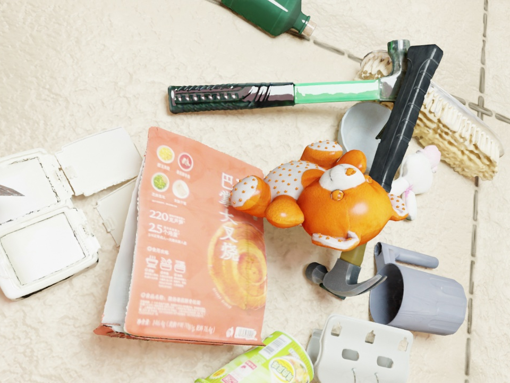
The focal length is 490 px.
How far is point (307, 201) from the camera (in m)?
0.51
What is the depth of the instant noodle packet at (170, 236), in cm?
53.4
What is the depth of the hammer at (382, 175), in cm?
60.8
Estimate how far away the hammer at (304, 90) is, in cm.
63.7
